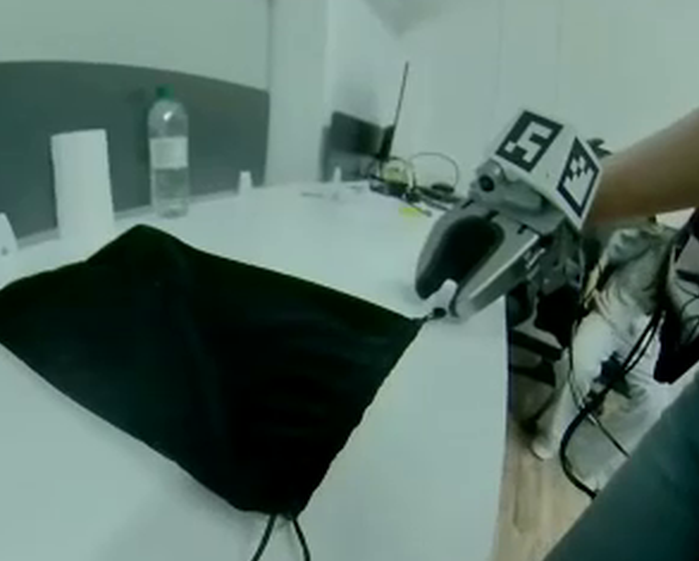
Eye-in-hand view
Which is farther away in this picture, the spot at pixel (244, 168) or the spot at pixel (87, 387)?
The spot at pixel (244, 168) is further away.
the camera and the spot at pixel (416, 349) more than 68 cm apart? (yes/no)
no
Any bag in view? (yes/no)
yes
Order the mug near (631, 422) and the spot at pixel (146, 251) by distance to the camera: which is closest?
This image doesn't seem to have a mug in it.
